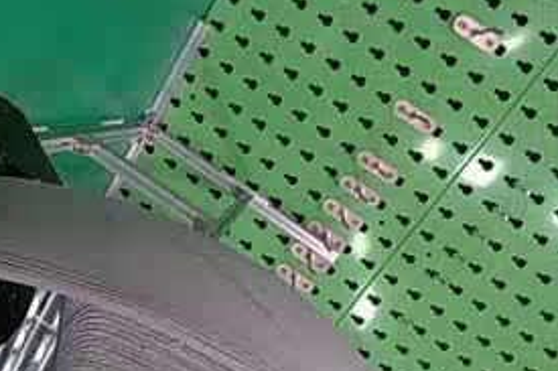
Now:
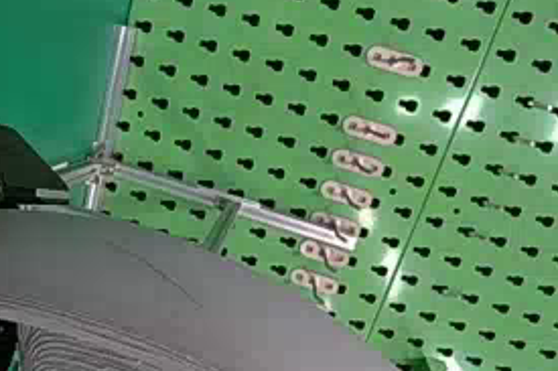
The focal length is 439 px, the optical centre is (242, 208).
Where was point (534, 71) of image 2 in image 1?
[525, 159]
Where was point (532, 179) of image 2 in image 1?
[498, 246]
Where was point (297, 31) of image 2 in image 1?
[342, 68]
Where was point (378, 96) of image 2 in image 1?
[392, 141]
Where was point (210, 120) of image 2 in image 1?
[248, 119]
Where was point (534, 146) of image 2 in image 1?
[507, 220]
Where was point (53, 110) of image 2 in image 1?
[128, 77]
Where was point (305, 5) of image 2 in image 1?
[355, 49]
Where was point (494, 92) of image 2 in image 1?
[487, 166]
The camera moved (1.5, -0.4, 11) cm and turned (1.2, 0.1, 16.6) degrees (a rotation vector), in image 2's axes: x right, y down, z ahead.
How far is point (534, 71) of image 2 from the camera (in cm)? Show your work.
Same point in image 1: (525, 159)
Lens distortion: small
Without the rotation = (525, 159) rotated by (-1.2, -0.1, -16.6) degrees = (498, 90)
Disparity in x = 498 - 534 = -36 px
Pixels from centre = 498 - 242 = 256 px
Depth = (focal length * move right - pixels from centre * move ahead) / disparity = (439 * 1.5 - 256 * 11) / (-36) = (658.5 - 2816) / (-36) = -2157.5 / (-36) = 59.9 cm
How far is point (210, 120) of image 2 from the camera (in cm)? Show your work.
Same point in image 1: (248, 119)
Lens distortion: small
Without the rotation = (248, 119) rotated by (-1.2, -0.1, -16.6) degrees = (223, 130)
Disparity in x = 223 - 210 = 13 px
Pixels from centre = 223 - 242 = -19 px
Depth = (focal length * move right - pixels from centre * move ahead) / disparity = (439 * 1.5 - (-19) * 11) / 13 = (658.5 - (-209)) / 13 = 867.5 / 13 = 66.7 cm
